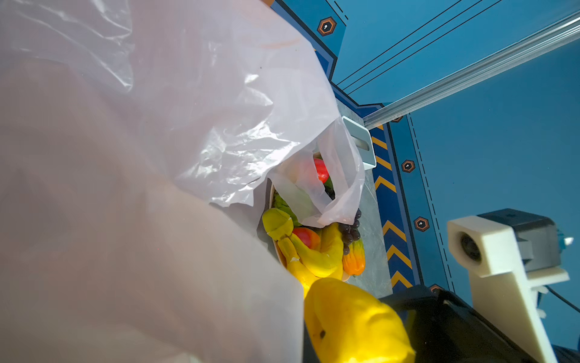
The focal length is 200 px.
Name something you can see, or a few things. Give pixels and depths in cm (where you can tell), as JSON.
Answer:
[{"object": "pale shallow bowl", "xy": [272, 198]}, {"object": "green-to-orange oblong fruit", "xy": [354, 261], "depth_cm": 38.0}, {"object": "red fruit", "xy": [320, 169]}, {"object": "red-and-yellow mango", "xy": [306, 237]}]

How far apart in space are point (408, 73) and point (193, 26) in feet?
2.485

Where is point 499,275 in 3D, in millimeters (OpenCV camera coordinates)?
(144, 60, 134)

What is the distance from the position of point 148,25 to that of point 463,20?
0.719 meters

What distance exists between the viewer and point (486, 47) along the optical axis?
1.895 ft

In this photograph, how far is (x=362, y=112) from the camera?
844mm

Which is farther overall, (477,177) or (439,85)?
(439,85)

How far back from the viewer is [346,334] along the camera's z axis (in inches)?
4.83

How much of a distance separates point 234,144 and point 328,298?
11.8cm

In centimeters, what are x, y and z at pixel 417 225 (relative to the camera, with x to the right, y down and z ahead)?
(46.8, 15.3, 70.1)

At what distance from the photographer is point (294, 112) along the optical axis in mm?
123

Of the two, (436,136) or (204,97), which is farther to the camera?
(436,136)

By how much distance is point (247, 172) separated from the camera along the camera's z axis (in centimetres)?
12.8

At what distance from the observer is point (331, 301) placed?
14.1cm

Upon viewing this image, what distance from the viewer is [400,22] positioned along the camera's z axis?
0.502 m

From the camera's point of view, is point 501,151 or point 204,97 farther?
point 501,151

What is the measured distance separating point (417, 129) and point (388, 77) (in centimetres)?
21.9

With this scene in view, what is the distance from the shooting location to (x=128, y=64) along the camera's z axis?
105 millimetres
